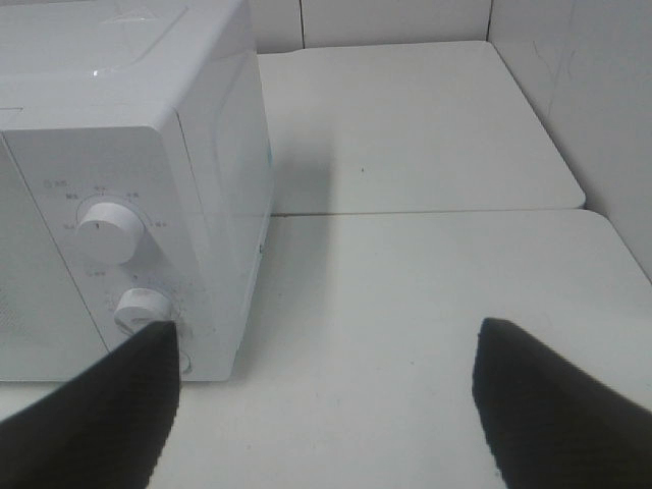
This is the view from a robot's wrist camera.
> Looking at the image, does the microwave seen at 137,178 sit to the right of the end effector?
No
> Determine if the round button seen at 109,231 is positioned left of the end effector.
Yes
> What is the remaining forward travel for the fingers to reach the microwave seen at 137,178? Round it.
20 centimeters
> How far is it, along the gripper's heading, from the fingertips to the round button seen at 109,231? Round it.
19 centimeters
